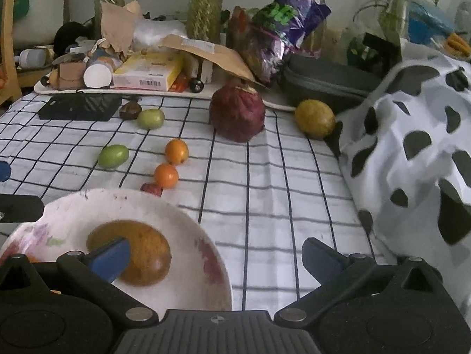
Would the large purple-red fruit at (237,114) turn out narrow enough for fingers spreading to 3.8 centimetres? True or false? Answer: False
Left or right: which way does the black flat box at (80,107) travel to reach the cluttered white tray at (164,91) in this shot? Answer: Right
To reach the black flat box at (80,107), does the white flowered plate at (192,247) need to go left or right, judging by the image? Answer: Left
